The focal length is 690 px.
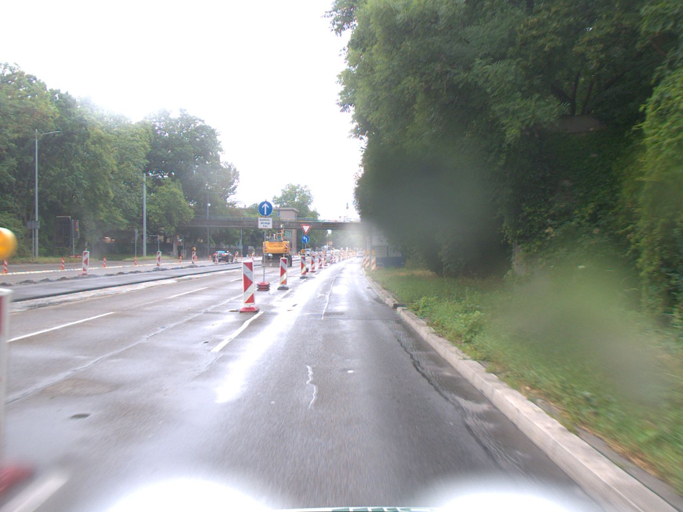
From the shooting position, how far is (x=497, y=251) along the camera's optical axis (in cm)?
3030

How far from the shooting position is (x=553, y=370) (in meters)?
6.71

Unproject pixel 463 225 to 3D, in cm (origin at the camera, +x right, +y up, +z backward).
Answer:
(392, 92, -2201)

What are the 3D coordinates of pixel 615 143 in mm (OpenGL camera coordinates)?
(6134, 2402, -15339)

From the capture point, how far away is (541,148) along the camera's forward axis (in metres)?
15.8

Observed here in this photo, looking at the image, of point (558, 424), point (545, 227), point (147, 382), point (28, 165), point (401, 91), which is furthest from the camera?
point (28, 165)

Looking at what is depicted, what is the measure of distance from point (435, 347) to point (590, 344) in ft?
11.4

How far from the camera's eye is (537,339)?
879 centimetres

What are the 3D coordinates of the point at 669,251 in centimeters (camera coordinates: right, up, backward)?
(507, 7, -1061)

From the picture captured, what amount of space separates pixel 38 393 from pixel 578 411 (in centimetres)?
432

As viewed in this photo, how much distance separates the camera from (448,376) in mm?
8593

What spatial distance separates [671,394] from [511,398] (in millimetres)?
1521

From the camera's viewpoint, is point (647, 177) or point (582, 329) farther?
point (647, 177)

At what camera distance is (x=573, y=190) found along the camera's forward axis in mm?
16132

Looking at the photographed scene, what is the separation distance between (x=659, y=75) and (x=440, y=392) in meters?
7.11

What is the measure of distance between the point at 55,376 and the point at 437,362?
6.19 meters

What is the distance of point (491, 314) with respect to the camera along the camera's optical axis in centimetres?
1269

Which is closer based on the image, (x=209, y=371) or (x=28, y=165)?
(x=209, y=371)

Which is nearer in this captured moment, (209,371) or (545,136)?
(209,371)

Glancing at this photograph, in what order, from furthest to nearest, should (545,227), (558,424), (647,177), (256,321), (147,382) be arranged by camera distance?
(545,227) → (256,321) → (647,177) → (147,382) → (558,424)

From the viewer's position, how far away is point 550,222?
52.1 feet

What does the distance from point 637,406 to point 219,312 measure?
12458 millimetres

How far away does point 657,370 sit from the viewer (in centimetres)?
601
